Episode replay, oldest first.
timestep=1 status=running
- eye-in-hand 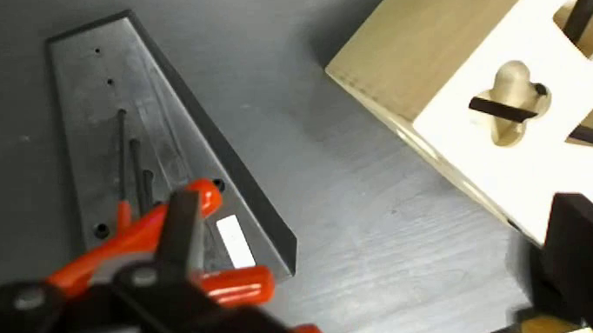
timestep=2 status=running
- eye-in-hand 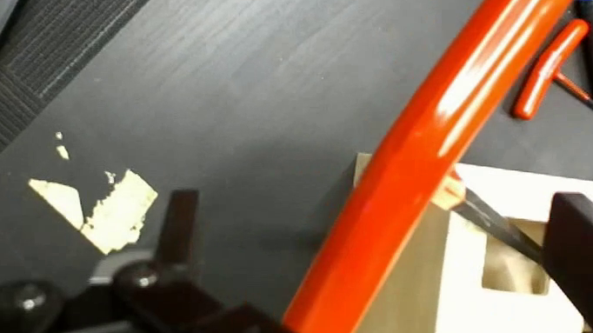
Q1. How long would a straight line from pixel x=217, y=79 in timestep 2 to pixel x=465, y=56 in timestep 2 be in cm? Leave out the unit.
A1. 24.7

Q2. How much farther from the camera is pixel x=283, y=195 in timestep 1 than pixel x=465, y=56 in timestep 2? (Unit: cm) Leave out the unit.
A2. 28.3

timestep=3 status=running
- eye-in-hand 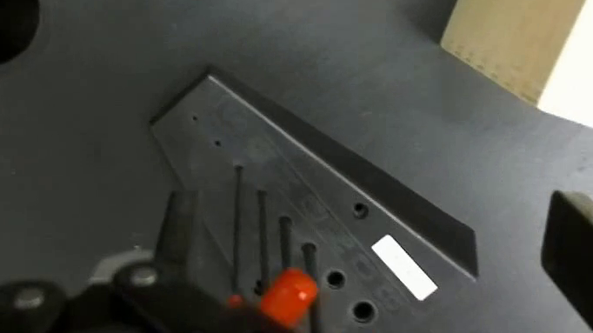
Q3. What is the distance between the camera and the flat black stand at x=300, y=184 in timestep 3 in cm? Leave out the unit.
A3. 36.9

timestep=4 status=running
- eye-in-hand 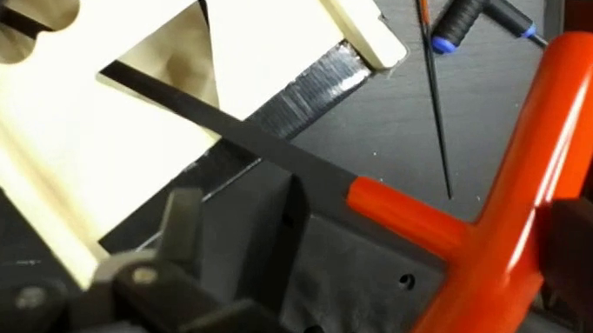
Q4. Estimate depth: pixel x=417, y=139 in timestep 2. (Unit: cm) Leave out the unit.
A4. 17.0

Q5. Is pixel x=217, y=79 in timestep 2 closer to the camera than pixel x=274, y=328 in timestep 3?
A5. No.

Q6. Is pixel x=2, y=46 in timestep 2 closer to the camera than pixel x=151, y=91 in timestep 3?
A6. No.

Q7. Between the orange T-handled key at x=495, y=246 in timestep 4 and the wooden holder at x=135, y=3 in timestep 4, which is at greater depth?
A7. wooden holder

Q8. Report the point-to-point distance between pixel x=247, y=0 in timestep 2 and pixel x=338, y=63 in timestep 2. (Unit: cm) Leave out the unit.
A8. 7.1

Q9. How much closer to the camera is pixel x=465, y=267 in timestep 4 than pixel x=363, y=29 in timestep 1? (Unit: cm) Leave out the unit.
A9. 25.6

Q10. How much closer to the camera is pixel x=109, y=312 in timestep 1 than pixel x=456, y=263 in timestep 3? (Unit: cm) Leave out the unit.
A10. 26.3

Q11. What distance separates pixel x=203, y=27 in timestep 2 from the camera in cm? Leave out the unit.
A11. 39.0

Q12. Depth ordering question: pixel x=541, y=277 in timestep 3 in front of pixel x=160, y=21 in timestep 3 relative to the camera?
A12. No.

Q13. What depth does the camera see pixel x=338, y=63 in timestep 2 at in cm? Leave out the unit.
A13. 41.4

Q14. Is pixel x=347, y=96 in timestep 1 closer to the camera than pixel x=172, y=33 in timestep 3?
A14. No.

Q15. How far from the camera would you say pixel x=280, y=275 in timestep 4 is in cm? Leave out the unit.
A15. 33.7

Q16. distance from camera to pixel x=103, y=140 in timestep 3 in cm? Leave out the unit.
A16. 38.3

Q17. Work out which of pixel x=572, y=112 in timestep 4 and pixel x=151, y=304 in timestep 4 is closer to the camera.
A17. pixel x=151, y=304 in timestep 4

